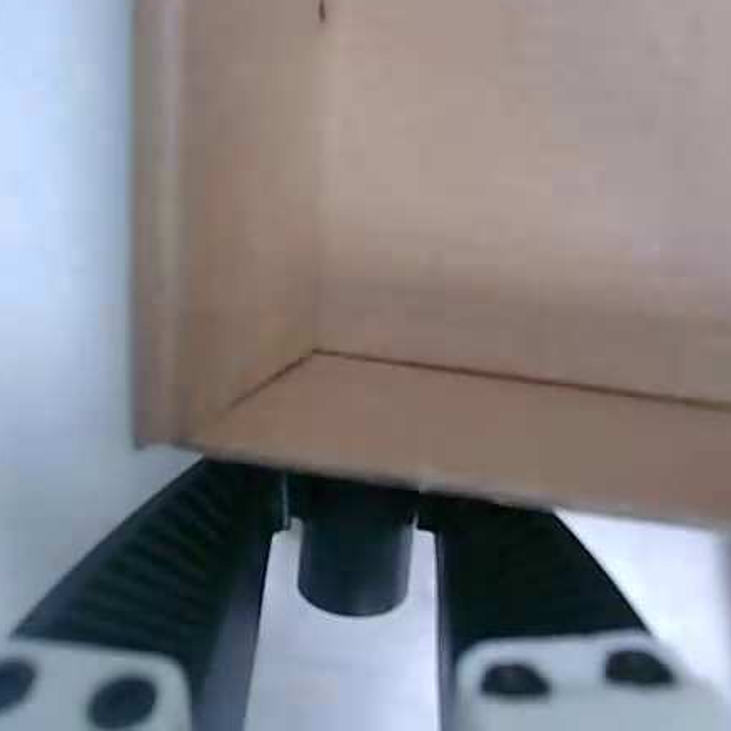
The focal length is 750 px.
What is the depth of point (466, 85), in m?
0.111
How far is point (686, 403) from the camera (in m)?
0.112
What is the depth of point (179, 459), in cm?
13.4
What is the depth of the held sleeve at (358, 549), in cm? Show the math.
True size ≈ 1.7 cm
Edges: (301, 544), (409, 555)
Size in pixels = √((409 − 301)² + (555 − 544)²) = 109 px
Distance from the camera = focal length × true size ÷ size in pixels = 750 × 1.7 ÷ 109 = 11.7 cm
